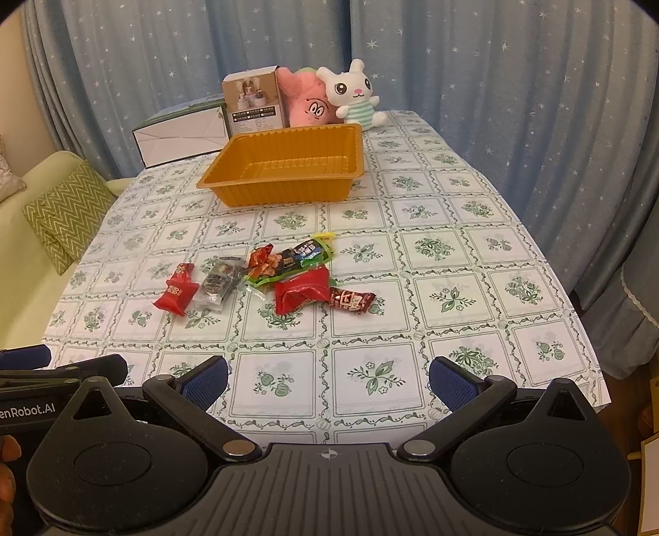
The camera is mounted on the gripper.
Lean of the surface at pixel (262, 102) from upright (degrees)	2
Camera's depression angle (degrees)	45
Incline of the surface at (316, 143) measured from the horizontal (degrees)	80
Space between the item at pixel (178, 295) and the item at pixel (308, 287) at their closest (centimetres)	11.4
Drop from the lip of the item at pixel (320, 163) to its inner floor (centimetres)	6.3
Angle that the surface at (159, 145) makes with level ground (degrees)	87
